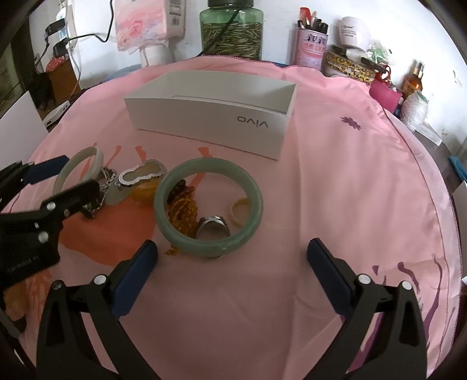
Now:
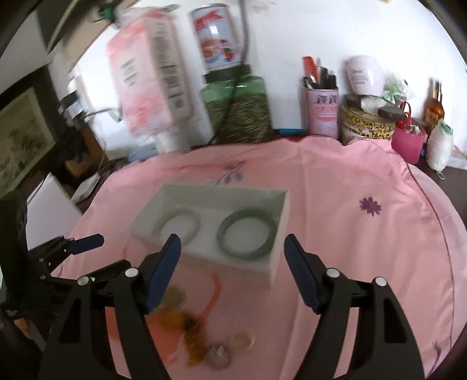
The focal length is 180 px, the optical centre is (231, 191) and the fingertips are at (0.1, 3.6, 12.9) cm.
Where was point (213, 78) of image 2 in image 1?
[216, 3]
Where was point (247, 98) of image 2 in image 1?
[245, 22]
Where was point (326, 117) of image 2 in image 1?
[313, 54]
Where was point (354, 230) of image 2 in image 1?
[338, 131]
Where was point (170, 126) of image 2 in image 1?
[163, 38]
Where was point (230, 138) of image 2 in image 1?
[220, 54]
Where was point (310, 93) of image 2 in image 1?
[302, 32]
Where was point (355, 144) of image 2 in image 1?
[337, 79]
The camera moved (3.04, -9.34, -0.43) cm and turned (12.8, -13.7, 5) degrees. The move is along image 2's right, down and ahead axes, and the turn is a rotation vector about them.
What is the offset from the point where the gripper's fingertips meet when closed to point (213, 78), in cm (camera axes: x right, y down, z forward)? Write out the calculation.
In image 1: (216, 3)
Lens distortion: too large to triangulate
Depth ≈ 24.4 cm
Right of the camera ≈ -3.0 cm
Down from the camera ≈ -18.0 cm
From the fingertips = (right, down, depth) - fingertips = (-3.0, -18.0, 24.4) - (0.1, 3.6, 12.9) = (-3.1, -21.6, 11.5) cm
Would closing now pinch that exact spot? no
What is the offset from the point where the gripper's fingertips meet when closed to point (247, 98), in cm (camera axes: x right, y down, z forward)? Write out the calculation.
In image 1: (245, 22)
Lens distortion: too large to triangulate
Depth ≈ 25.4 cm
Right of the camera ≈ 2.5 cm
Down from the camera ≈ -14.5 cm
From the fingertips = (right, down, depth) - fingertips = (2.5, -14.5, 25.4) - (0.1, 3.6, 12.9) = (2.4, -18.1, 12.5) cm
Would closing now pinch that exact spot? no
